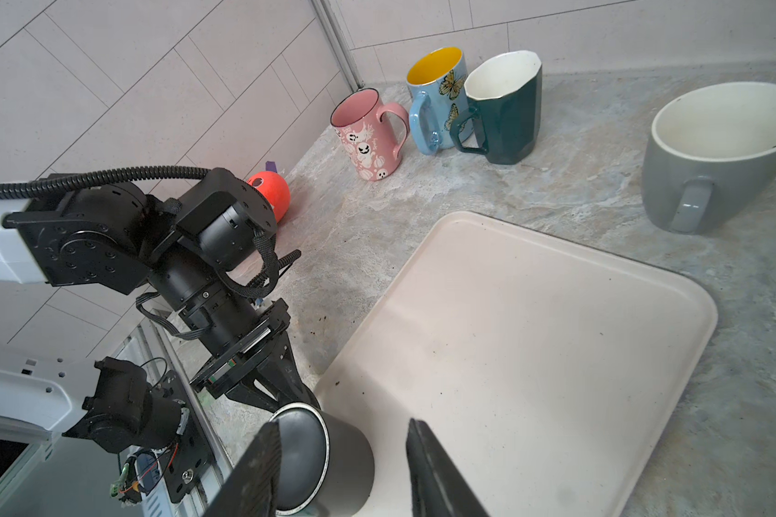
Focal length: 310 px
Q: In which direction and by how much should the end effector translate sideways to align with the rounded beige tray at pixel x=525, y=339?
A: 7.4 in to the right
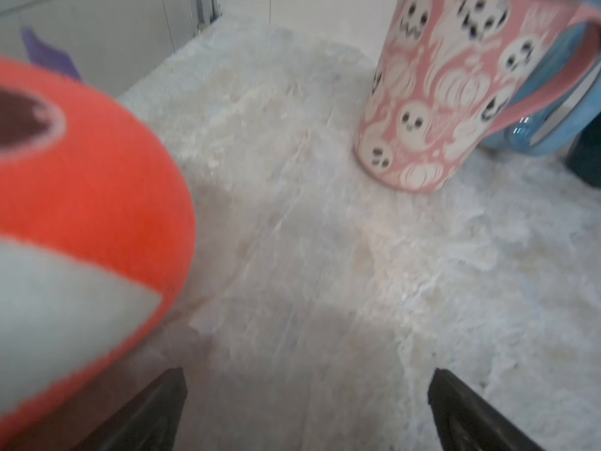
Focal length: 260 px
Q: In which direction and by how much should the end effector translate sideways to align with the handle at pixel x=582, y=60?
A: 7.1 in to the right
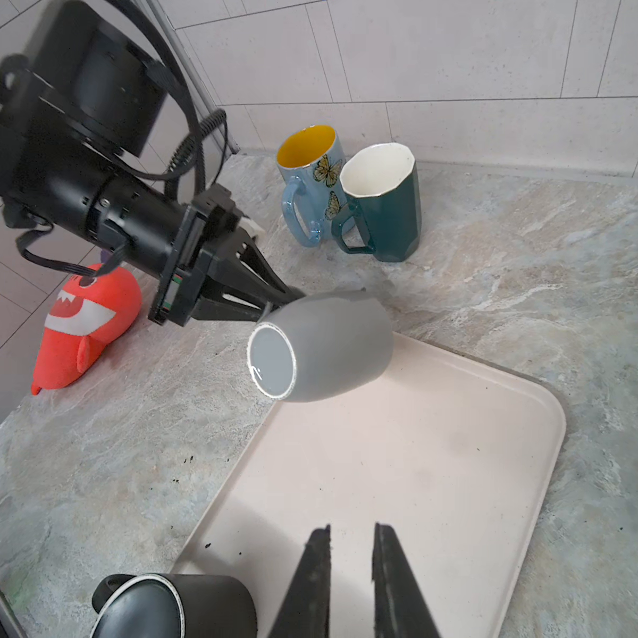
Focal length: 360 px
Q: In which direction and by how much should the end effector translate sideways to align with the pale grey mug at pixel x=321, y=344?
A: 0.7 in to the left
